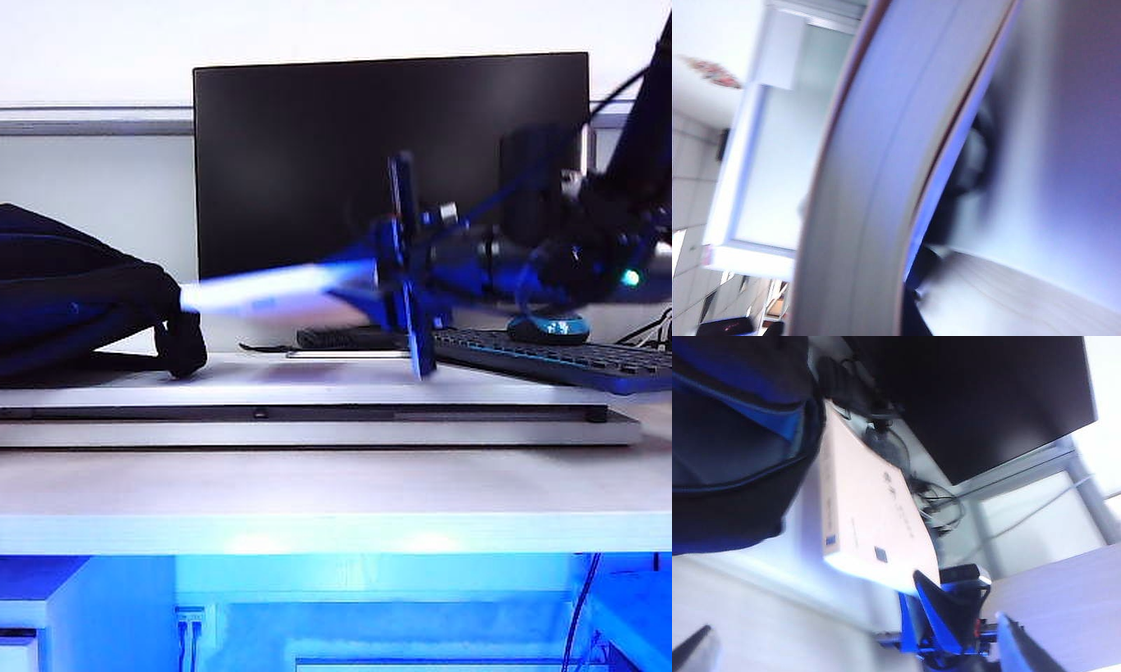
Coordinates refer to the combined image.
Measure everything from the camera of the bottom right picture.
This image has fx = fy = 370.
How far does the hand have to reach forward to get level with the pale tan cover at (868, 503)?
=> Roughly 26.4cm.
